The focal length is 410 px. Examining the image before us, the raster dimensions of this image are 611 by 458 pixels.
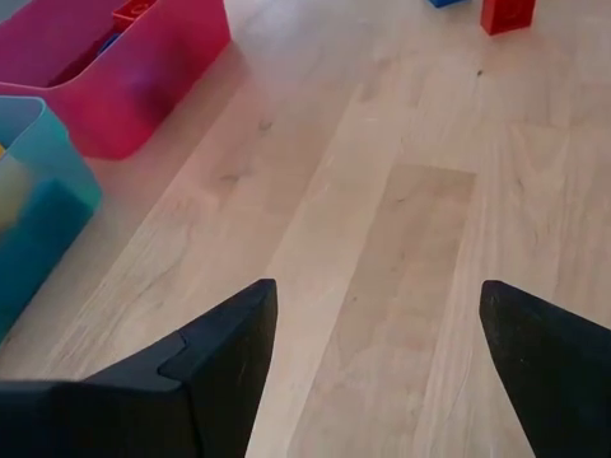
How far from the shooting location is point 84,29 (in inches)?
14.58

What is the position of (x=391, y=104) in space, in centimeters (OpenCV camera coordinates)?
(5.9, -8.4, 27.6)

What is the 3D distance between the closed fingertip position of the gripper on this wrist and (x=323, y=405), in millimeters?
87

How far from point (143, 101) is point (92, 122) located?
0.038 m

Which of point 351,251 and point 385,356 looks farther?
point 351,251

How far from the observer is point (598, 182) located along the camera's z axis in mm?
204

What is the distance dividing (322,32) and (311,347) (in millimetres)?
273

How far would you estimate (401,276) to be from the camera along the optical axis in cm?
20.1

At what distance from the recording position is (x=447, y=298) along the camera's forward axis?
0.618 ft

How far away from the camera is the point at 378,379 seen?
0.574 feet

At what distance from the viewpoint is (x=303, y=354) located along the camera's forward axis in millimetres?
190

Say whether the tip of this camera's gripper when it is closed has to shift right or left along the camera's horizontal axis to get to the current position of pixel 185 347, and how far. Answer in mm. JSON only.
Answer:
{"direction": "left", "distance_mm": 40}

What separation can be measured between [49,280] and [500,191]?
0.870 feet

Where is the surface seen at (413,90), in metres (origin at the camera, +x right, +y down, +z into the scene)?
(0.075, -0.095, 0.280)

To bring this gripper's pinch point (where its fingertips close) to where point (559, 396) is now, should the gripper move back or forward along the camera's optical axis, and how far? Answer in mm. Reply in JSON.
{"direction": "back", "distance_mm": 38}

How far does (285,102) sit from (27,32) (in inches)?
8.17

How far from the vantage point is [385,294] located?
0.198 m

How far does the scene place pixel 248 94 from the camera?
1.050ft

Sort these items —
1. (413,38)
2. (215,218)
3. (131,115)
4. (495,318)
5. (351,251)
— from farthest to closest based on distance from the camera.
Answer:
(413,38), (131,115), (215,218), (351,251), (495,318)

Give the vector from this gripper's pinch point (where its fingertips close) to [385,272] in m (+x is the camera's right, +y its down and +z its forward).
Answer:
(0.021, 0.002, 0.097)

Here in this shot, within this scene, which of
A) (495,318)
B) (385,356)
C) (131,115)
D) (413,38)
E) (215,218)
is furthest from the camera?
(413,38)

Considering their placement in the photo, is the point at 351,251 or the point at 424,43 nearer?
the point at 351,251

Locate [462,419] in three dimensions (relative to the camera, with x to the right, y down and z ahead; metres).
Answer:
(0.063, 0.076, 0.158)

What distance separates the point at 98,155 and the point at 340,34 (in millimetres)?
210

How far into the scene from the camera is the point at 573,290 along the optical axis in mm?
176

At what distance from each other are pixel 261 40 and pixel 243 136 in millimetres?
123
